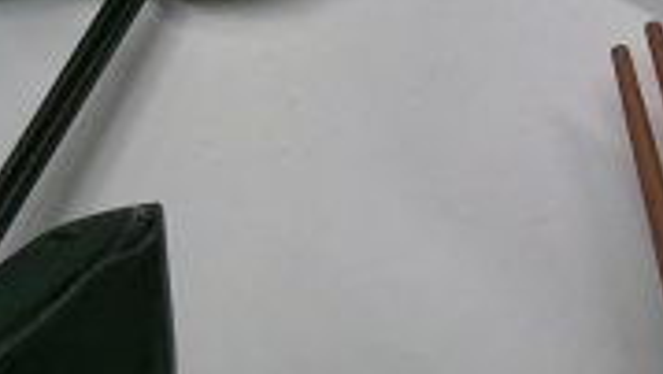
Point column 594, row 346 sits 16 centimeters from the camera.
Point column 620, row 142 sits 19 centimeters from the camera.
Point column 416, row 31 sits 24 centimeters from the camera.
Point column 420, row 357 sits 17 centimeters from the camera.
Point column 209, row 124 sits 23 centimeters from the camera.
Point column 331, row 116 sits 22 centimeters from the camera.
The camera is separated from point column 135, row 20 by 27 centimeters.
